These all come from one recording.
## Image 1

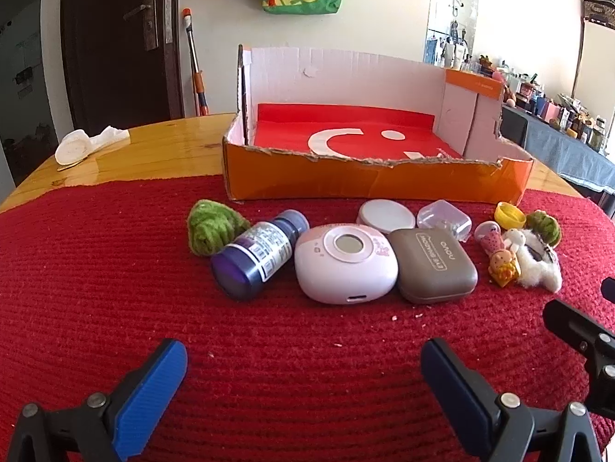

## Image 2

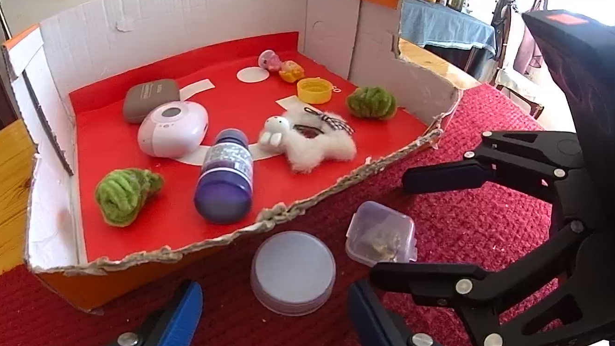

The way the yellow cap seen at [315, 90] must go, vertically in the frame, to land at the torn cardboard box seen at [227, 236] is down.
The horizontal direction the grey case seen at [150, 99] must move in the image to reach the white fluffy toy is right.
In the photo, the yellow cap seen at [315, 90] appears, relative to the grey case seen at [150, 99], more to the right.
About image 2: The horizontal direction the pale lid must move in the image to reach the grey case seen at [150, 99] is left.
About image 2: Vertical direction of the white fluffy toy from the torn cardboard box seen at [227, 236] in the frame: up
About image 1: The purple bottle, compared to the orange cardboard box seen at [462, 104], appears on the left side in the image.
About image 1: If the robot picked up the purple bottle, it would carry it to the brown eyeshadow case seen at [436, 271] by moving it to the right in the frame.
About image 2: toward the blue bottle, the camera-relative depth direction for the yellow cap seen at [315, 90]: closer
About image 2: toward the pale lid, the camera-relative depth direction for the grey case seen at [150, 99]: closer
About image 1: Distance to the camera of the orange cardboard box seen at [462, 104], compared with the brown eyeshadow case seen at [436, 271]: farther.
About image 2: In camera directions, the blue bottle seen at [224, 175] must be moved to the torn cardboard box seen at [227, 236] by 1 cm right, 2 cm down and 3 cm back.
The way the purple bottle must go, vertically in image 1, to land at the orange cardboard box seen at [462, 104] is up.
